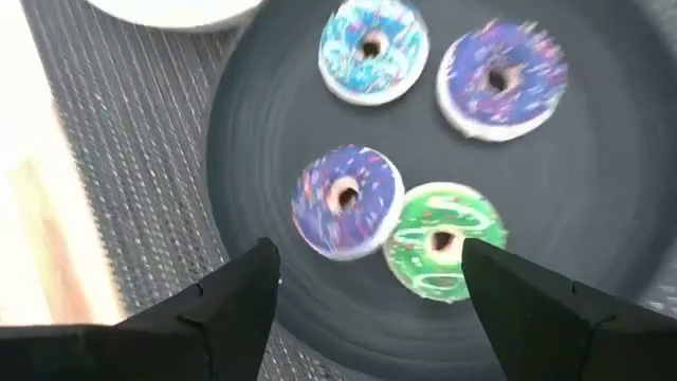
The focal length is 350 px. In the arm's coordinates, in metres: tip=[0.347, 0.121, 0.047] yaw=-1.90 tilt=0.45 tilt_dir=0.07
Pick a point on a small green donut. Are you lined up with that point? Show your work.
Small green donut: at (450, 215)
Going straight down, the gripper lands at: (380, 242)
Gap right in the picture ≈ 0.028 m
Gap up in the picture ≈ 0.011 m
Picture right, in the arm's axes = (cos(yaw), sin(yaw)) = (cos(-1.90), sin(-1.90)) = (-0.323, -0.946)
Picture up, in the arm's axes = (-sin(yaw), cos(yaw)) = (0.946, -0.323)
Move = gap right × picture right + gap up × picture up = 0.028 × (-0.323, -0.946) + 0.011 × (0.946, -0.323) = (0.001, -0.030) m
Target = tip + move = (0.347, 0.121) + (0.001, -0.030) = (0.348, 0.091) m
Length of the move = √(0.001² + (-0.030)²) = 0.030 m
Lined up (within 0.02 m)? 0.030 ≥ 0.02, so no
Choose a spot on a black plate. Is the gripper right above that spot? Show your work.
Black plate: at (577, 181)
Going straight down, the gripper lands at: (380, 242)
Gap right in the picture ≈ 0.082 m
Gap up in the picture ≈ 0.026 m
Picture right, in the arm's axes = (cos(yaw), sin(yaw)) = (cos(-1.90), sin(-1.90)) = (-0.323, -0.946)
Picture up, in the arm's axes = (-sin(yaw), cos(yaw)) = (0.946, -0.323)
Move = gap right × picture right + gap up × picture up = 0.082 × (-0.323, -0.946) + 0.026 × (0.946, -0.323) = (-0.002, -0.086) m
Target = tip + move = (0.347, 0.121) + (-0.002, -0.086) = (0.345, 0.035) m
Length of the move = √((-0.002)² + (-0.086)²) = 0.086 m
Lined up (within 0.02 m)? 0.086 ≥ 0.02, so no
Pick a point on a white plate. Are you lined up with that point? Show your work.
White plate: at (180, 15)
Going straight down, the gripper lands at: (380, 242)
Gap right in the picture ≈ -0.099 m
Gap up in the picture ≈ 0.109 m
Picture right, in the arm's axes = (cos(yaw), sin(yaw)) = (cos(-1.90), sin(-1.90)) = (-0.323, -0.946)
Picture up, in the arm's axes = (-sin(yaw), cos(yaw)) = (0.946, -0.323)
Move = gap right × picture right + gap up × picture up = -0.099 × (-0.323, -0.946) + 0.109 × (0.946, -0.323) = (0.135, 0.058) m
Target = tip + move = (0.347, 0.121) + (0.135, 0.058) = (0.482, 0.179) m
Length of the move = √(0.135² + 0.058²) = 0.147 m
Lined up (within 0.02 m)? 0.147 ≥ 0.02, so no
